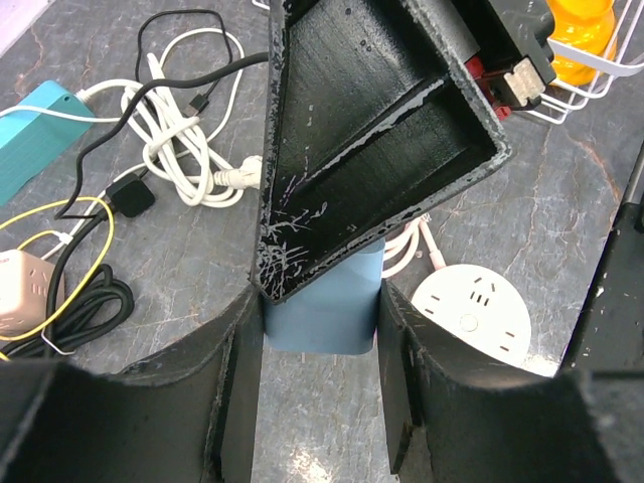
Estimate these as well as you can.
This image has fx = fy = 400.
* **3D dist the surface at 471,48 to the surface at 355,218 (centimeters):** 5.4
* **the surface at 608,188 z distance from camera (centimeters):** 38.4
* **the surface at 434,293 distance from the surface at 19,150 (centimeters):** 42.7
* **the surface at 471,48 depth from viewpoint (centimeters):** 10.4
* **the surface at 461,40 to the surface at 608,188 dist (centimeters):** 37.0
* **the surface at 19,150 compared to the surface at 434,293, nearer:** surface at 434,293
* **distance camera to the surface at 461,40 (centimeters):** 10.3
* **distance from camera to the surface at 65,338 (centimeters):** 34.3
